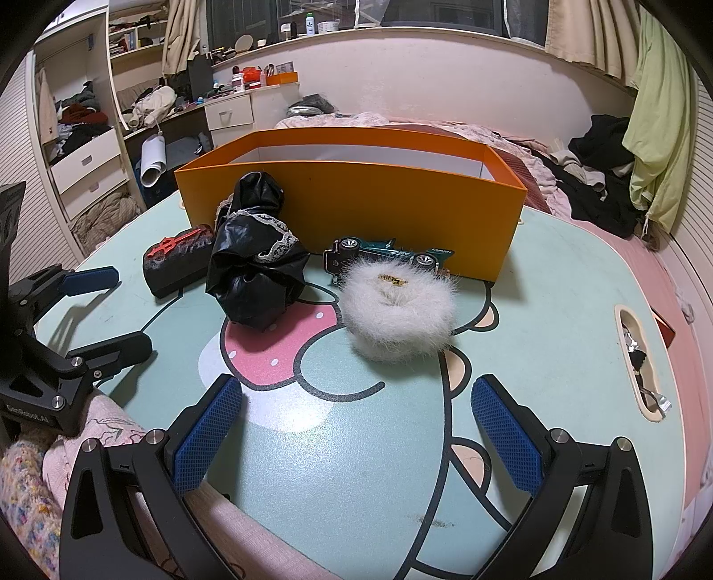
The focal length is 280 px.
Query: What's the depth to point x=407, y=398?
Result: 11.3 cm
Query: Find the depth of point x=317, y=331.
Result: 14.1 cm
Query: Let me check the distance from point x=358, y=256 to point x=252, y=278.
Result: 5.5 cm
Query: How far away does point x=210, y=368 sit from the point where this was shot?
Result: 12.2 cm
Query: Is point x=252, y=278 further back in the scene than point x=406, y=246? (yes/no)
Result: no
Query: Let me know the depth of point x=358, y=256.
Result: 14.3 cm
